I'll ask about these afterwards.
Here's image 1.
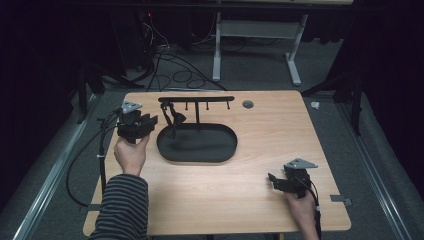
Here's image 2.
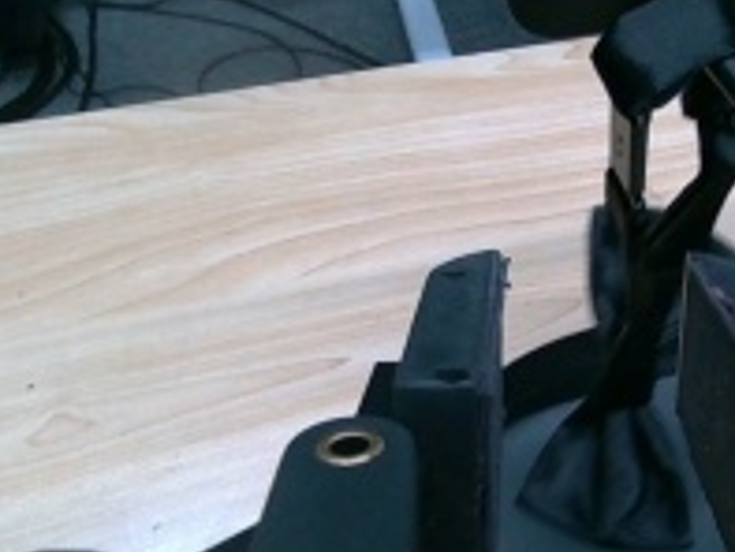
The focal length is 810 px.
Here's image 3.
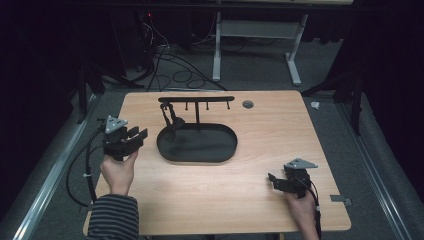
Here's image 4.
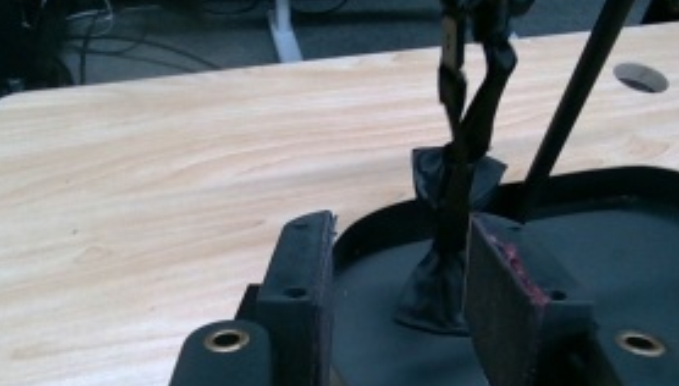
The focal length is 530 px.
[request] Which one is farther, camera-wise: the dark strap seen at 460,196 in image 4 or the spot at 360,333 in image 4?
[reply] The spot at 360,333 in image 4, I'd say.
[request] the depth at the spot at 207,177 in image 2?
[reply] 38.8 cm, roughly.
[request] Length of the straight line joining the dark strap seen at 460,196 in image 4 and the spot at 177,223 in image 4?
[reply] The distance is about 18.8 cm.
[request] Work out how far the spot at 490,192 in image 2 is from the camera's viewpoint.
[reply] The spot at 490,192 in image 2 sits about 36.9 cm away.
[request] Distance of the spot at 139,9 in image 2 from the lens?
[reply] Around 157.7 cm.
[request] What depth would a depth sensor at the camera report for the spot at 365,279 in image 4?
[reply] 31.0 cm from the camera.
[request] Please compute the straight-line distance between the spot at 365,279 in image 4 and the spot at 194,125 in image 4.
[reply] About 18.4 cm, straight-line.
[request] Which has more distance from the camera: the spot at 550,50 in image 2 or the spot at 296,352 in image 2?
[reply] The spot at 550,50 in image 2 is further away.
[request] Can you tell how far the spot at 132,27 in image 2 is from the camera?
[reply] Approximately 154.6 cm.
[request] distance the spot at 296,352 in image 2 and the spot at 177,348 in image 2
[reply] 4.5 cm
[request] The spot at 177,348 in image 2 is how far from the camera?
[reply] Approximately 32.9 cm.
